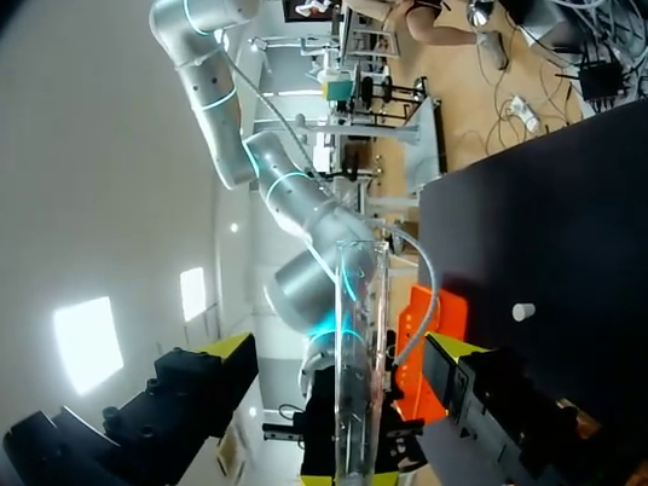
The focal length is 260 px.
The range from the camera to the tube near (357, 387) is 9 cm.
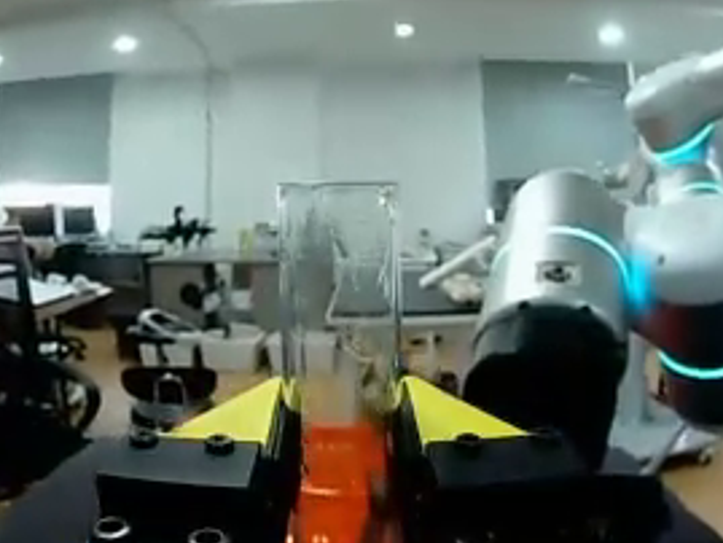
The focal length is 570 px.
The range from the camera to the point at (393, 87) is 512 cm.
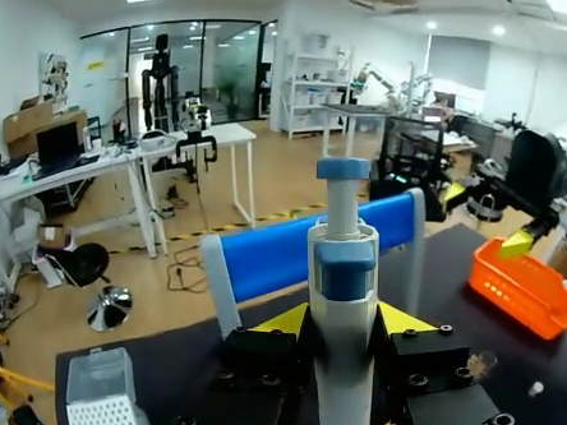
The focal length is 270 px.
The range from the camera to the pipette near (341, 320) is 10 cm.
